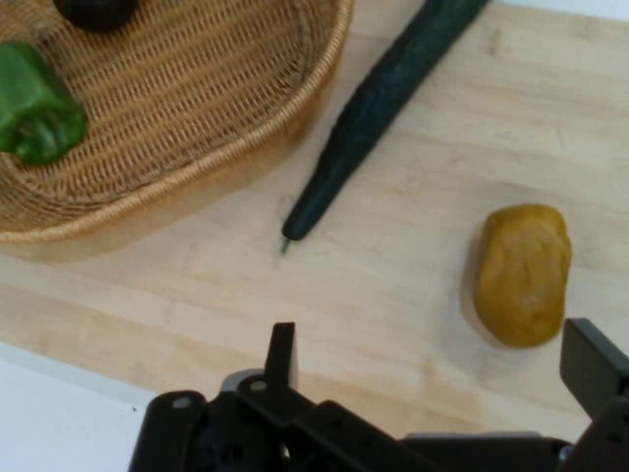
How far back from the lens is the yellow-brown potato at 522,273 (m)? Looks like 0.366m.
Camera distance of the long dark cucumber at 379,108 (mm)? I'd say 425mm.
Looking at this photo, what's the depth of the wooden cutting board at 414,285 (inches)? Estimated at 16.7in.
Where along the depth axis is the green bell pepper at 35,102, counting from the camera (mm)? Looks like 428mm.
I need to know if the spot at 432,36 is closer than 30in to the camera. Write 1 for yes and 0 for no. 1
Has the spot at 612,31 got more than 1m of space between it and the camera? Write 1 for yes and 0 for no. 0
